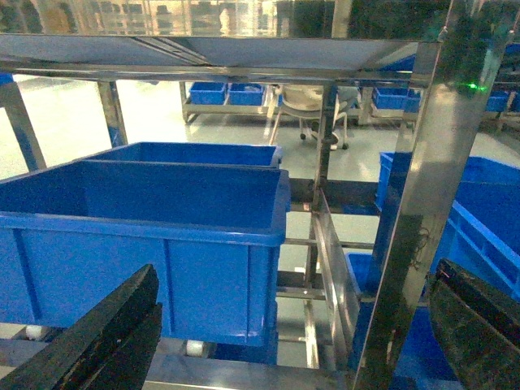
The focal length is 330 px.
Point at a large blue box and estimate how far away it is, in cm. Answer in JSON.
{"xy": [147, 152], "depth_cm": 105.4}
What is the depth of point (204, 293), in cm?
40.5
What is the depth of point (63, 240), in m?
0.40
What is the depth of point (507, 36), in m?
0.18
